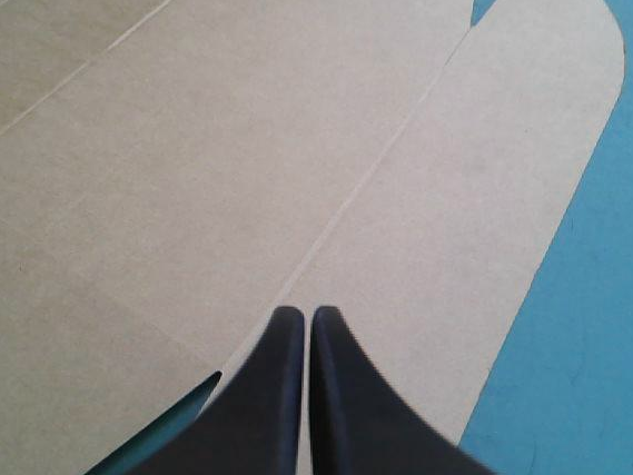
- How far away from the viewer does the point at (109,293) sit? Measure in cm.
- ~26.4 centimeters
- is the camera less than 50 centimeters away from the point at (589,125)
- yep
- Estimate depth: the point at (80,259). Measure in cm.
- ~27.1 centimeters
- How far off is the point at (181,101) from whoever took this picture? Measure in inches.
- ~12.7 inches
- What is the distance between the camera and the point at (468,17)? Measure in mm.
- ~375 millimeters
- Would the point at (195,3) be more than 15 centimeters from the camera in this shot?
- yep
